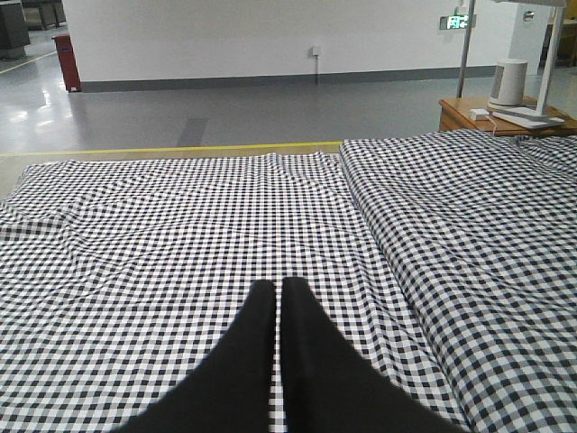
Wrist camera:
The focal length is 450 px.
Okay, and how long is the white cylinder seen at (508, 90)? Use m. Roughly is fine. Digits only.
0.2
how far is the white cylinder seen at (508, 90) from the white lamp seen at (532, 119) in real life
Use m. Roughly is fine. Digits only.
0.2
